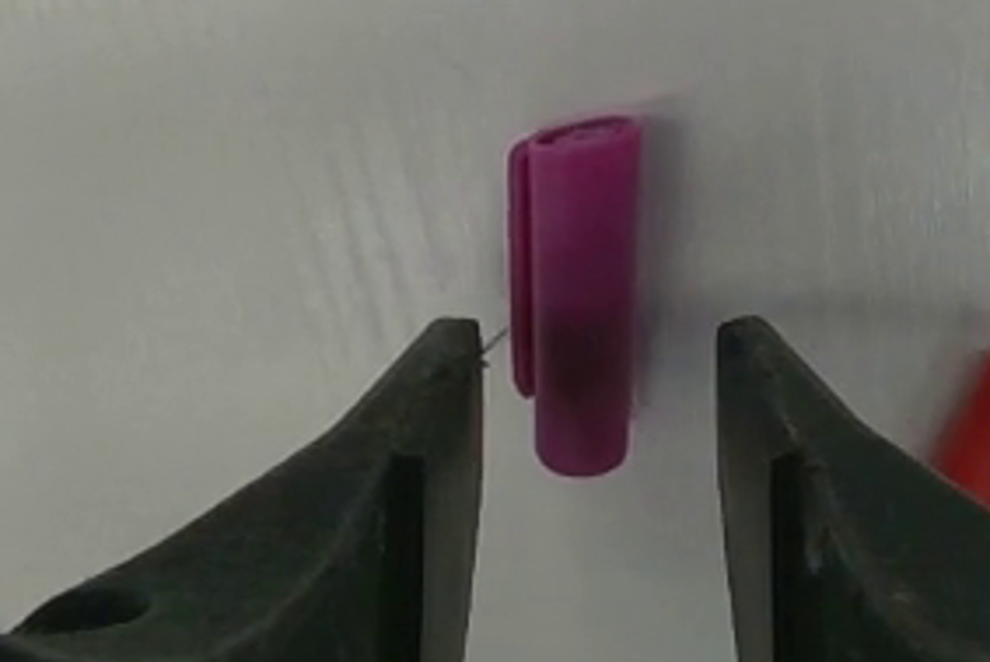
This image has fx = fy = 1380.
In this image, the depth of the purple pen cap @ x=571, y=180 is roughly 14 centimeters.
